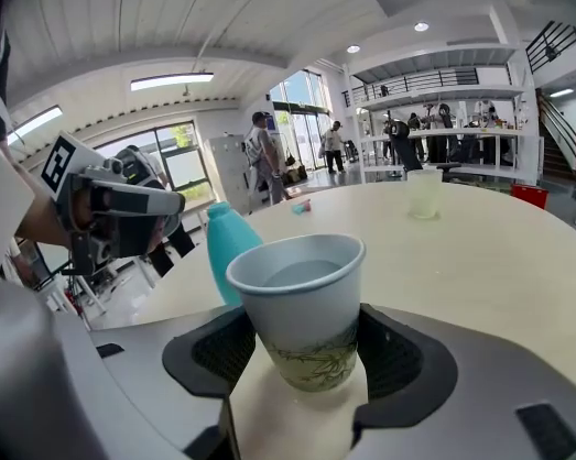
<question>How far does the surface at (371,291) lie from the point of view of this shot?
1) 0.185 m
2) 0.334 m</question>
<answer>1</answer>
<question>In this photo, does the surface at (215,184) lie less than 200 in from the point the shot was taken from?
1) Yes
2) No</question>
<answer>1</answer>
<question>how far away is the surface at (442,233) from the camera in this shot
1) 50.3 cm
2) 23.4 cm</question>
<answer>2</answer>
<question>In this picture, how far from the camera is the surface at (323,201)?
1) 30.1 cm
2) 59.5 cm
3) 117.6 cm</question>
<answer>2</answer>
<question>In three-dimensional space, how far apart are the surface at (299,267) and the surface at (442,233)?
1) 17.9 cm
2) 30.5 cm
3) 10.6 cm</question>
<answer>2</answer>
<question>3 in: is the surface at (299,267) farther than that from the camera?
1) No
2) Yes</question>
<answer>2</answer>
